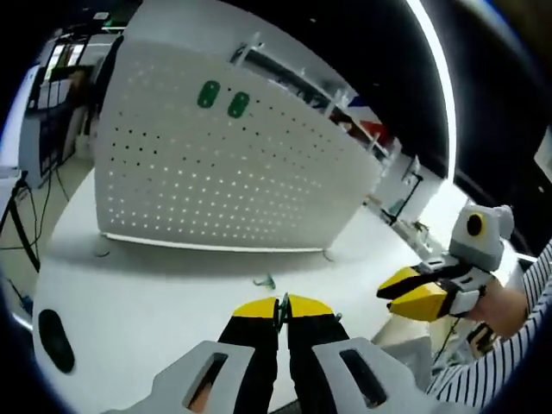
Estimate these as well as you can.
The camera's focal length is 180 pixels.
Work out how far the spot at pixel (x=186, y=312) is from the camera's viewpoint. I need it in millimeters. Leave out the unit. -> 256
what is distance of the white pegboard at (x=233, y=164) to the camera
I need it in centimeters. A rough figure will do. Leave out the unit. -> 31
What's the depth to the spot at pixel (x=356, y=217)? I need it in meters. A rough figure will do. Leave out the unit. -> 1.33
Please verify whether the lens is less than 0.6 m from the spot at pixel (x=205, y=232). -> Yes
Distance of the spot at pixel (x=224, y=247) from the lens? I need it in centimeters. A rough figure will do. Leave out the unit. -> 43
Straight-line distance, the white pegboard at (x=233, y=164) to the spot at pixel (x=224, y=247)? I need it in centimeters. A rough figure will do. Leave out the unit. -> 22
